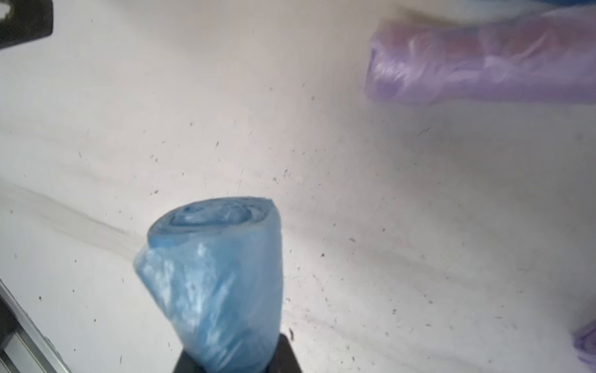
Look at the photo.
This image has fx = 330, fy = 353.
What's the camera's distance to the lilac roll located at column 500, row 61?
about 0.171 metres

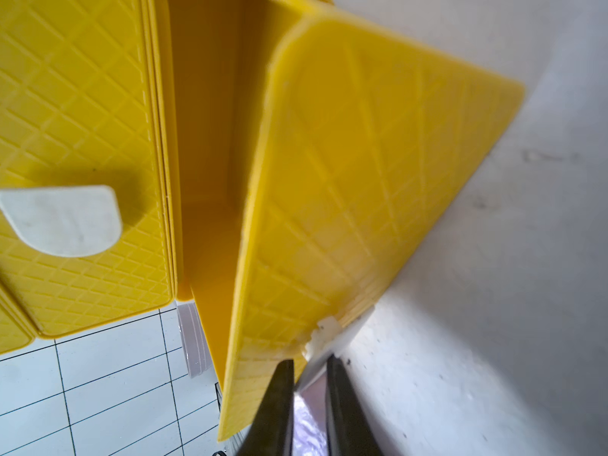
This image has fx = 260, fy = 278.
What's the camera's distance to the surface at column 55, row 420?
about 0.476 metres

